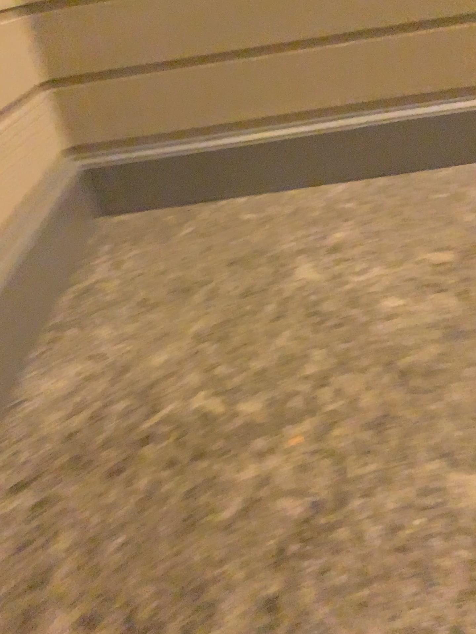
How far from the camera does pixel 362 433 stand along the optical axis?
4.14 feet

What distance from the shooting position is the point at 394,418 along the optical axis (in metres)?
1.28

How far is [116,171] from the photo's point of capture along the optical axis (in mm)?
2574

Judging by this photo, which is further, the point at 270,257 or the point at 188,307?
the point at 270,257

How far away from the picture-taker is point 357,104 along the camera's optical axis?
2.46 metres

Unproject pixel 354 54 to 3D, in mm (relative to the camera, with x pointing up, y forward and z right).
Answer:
(1138, 2342, 523)

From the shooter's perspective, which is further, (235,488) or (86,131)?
(86,131)

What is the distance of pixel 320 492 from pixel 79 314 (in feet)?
3.73

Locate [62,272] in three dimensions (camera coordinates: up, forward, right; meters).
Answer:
(0.14, 1.90, -0.63)

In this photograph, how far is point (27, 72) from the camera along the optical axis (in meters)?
1.93

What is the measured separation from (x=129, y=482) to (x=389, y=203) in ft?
5.45

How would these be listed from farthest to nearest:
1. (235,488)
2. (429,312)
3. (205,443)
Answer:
(429,312)
(205,443)
(235,488)

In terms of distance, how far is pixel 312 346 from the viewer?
5.12 ft

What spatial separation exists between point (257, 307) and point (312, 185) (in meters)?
1.07

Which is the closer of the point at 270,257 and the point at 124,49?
the point at 270,257

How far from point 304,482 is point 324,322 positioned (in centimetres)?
61

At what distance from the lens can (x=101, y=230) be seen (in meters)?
2.45

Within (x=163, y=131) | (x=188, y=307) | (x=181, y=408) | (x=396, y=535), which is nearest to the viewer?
(x=396, y=535)

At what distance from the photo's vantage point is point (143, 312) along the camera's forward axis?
1.86 meters

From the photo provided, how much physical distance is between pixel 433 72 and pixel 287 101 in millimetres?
665

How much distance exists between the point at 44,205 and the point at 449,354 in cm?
147

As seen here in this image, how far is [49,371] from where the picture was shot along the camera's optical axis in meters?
1.63

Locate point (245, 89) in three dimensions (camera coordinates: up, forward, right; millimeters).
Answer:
(1018, 2424, 40)
